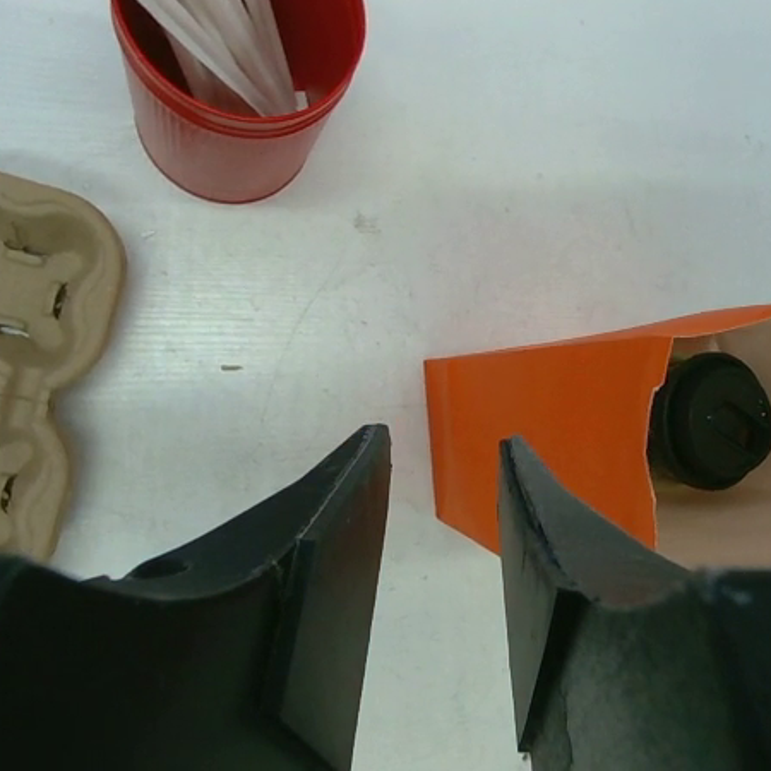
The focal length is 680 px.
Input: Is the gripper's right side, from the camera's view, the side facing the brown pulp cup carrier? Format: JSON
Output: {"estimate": "no"}
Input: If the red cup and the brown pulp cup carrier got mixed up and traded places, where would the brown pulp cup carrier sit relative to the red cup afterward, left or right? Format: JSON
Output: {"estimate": "right"}
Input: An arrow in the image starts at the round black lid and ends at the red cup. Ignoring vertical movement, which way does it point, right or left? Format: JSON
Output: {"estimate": "left"}
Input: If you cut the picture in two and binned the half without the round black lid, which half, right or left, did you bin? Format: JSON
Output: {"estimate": "left"}
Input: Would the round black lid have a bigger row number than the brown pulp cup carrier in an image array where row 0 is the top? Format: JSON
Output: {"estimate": "yes"}
